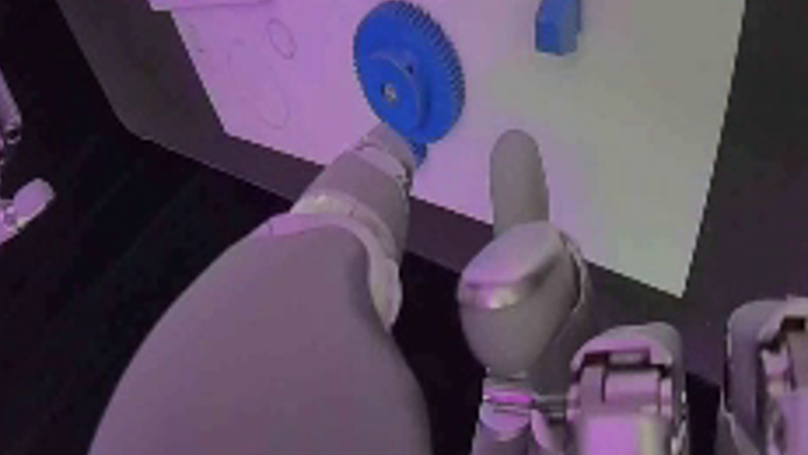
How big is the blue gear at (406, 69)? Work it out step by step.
Actual span ≈ 5.9 cm
Opposite edges: (361, 24), (455, 118)
Span in the image = √((455 - 361)² + (118 - 24)²) = 133 px
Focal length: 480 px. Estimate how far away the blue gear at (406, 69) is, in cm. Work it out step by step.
Depth = focal length × actual span / span in the image = 480 × 5.9 / 133 = 21.3 cm
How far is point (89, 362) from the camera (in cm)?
78.4
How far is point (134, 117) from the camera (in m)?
0.539
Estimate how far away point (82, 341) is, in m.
0.813
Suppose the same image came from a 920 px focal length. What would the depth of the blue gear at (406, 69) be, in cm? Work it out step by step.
Depth = focal length × actual span / span in the image = 920 × 5.9 / 133 = 40.8 cm
